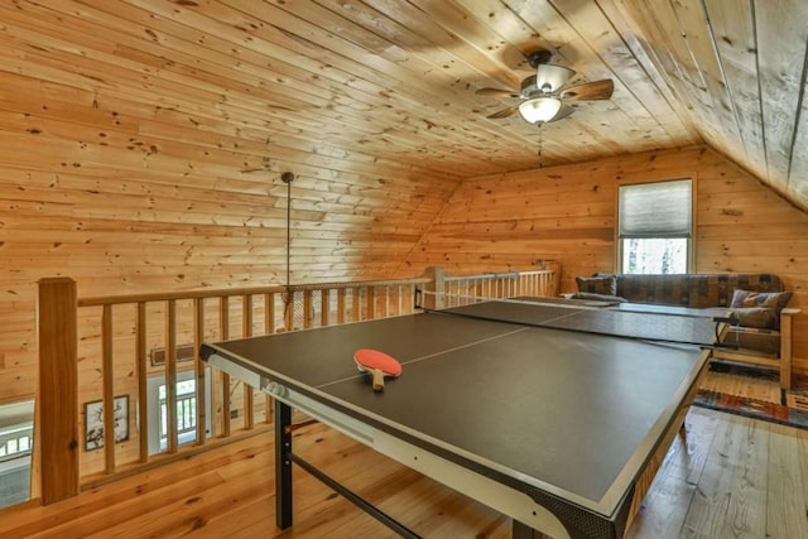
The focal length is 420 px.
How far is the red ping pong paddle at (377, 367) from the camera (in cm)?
123.9
